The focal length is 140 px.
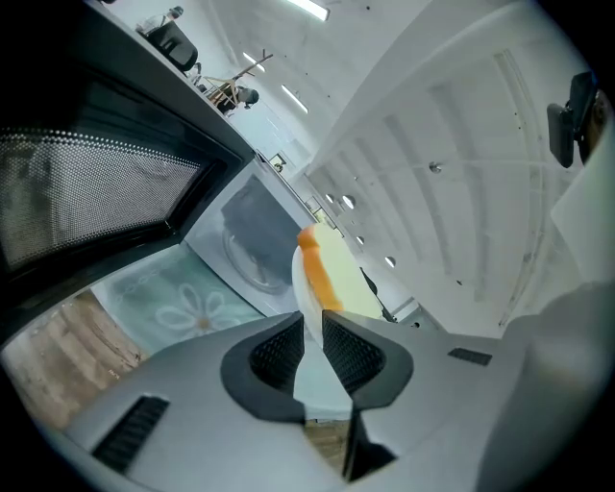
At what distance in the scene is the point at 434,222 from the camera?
293.5 cm

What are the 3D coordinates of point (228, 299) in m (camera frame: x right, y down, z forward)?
(-0.177, 0.124, 0.282)

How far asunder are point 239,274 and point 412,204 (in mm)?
4160

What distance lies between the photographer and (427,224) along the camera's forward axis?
3.193 m

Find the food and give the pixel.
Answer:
(332, 274)

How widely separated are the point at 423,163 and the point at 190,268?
3620 mm

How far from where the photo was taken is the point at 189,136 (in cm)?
8.8

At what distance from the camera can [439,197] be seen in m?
2.409

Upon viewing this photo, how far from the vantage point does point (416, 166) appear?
2.433m

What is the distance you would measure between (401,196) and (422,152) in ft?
4.528

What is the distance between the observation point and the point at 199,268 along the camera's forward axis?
10.51 inches

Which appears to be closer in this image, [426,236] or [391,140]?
[391,140]

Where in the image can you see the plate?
(309, 322)

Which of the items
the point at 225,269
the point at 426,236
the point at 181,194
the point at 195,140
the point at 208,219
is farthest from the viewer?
the point at 426,236

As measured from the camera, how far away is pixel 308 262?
12.8 cm

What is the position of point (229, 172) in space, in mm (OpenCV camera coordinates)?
(-122, -108, 193)

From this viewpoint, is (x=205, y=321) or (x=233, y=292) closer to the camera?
(x=205, y=321)

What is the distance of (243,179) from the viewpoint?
23.4cm

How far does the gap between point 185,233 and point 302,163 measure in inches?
193.00
